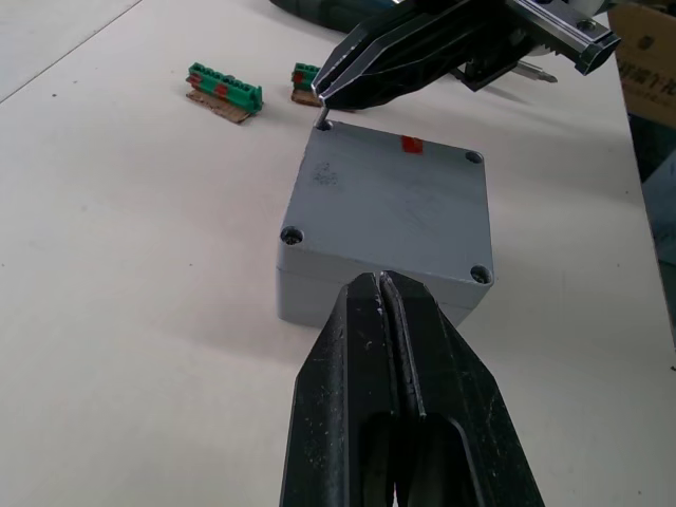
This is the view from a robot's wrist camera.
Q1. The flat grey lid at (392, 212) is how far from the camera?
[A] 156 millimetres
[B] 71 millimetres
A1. [A] 156 millimetres

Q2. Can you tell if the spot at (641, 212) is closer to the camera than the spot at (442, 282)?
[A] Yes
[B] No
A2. [B] No

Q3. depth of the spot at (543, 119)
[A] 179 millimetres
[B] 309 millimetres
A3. [B] 309 millimetres

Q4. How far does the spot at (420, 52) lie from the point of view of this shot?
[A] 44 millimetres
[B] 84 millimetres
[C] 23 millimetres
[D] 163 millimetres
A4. [D] 163 millimetres

